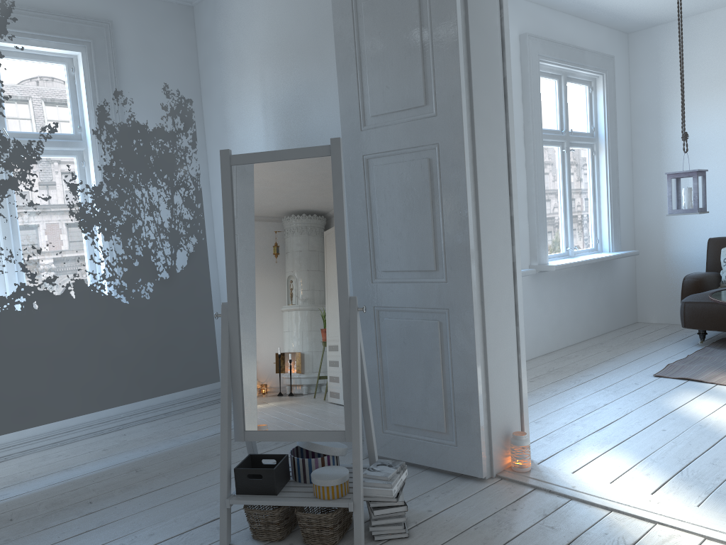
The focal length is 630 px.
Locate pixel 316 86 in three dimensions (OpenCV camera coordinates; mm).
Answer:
(-253, -1072, 3421)

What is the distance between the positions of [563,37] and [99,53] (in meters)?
3.65

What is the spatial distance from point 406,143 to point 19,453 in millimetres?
2778

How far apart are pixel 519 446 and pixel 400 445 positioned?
57cm

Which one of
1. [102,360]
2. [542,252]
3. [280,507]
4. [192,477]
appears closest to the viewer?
[280,507]

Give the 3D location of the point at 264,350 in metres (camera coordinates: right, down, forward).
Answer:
(-0.38, 0.26, 2.43)

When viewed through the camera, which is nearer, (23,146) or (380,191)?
(380,191)

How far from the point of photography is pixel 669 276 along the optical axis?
603 cm

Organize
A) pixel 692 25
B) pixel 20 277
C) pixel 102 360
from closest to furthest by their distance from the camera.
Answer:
pixel 102 360, pixel 20 277, pixel 692 25

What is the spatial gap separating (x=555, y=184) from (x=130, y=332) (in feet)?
12.0

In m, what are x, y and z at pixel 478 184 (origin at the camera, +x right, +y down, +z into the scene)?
(0.50, -0.43, 2.70)

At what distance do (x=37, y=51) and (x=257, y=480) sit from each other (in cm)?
292

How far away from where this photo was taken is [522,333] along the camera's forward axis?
294cm

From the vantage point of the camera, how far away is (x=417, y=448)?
117 inches

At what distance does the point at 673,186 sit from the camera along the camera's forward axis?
461 cm

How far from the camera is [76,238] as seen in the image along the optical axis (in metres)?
3.92

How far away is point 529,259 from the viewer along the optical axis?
5.01 metres

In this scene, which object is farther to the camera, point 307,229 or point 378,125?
point 378,125

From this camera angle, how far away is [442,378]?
2.83 meters

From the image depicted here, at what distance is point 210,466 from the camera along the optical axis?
320 centimetres

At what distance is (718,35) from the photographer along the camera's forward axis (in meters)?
5.49

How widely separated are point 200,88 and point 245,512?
3019 millimetres

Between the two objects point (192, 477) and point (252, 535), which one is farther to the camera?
point (192, 477)
